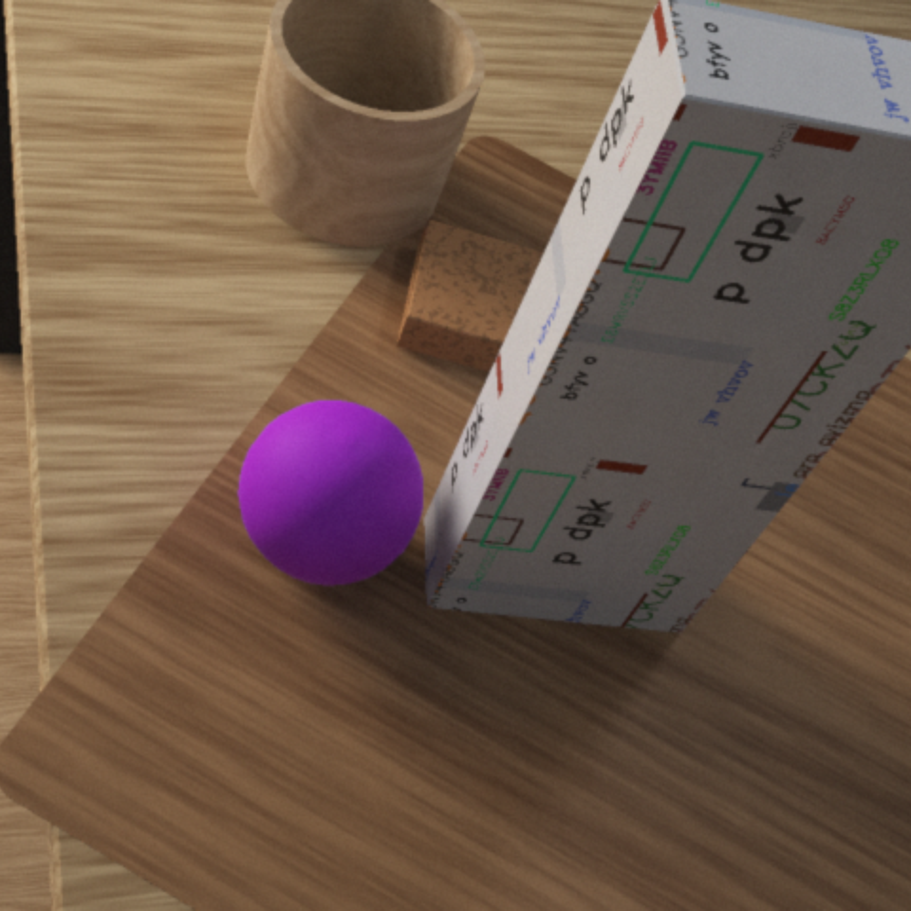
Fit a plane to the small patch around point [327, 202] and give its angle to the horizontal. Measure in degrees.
89
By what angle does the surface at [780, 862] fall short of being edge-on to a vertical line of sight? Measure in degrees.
90
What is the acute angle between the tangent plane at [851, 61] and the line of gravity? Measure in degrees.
90
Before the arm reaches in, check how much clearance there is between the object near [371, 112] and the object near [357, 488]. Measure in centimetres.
12.2
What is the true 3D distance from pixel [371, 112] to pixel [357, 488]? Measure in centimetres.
17.5
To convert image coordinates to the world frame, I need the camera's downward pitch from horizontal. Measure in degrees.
52
